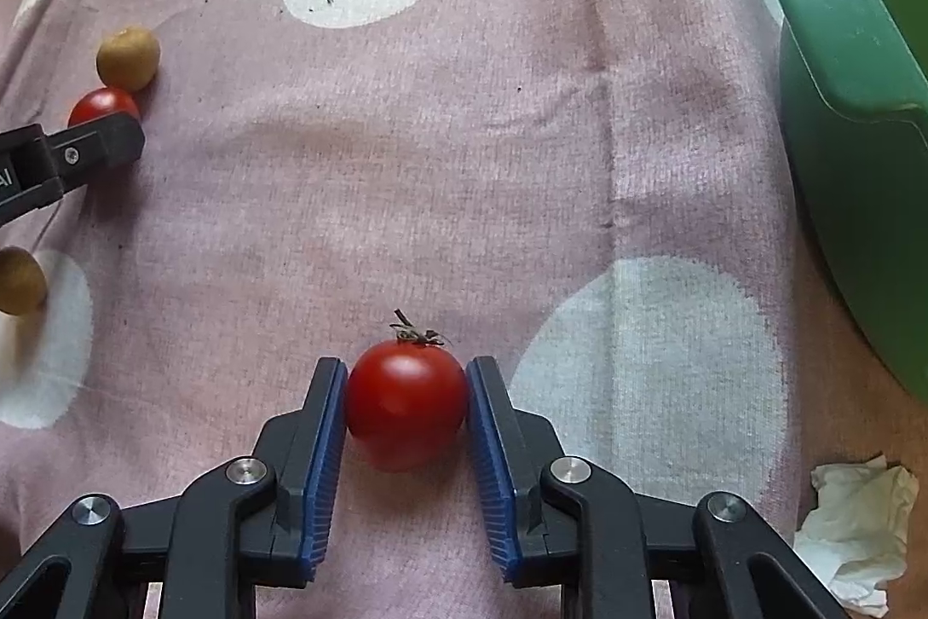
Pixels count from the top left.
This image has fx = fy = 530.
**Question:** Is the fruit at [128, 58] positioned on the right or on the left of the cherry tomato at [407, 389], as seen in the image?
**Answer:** Left

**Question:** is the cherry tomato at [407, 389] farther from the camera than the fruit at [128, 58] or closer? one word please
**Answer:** Closer

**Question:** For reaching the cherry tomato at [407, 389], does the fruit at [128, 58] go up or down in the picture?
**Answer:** Down

